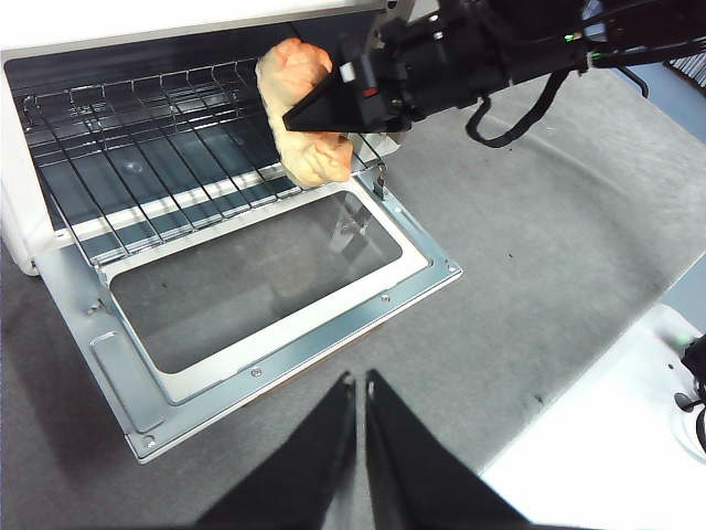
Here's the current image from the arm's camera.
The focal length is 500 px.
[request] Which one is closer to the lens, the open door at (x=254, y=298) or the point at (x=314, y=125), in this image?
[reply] point at (x=314, y=125)
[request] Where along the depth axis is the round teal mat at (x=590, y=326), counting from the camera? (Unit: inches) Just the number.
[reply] Round teal mat not visible.
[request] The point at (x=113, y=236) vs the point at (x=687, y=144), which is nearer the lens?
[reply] point at (x=113, y=236)
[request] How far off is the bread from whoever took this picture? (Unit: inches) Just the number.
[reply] 14.6
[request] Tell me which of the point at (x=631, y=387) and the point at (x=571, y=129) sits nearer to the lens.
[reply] point at (x=631, y=387)
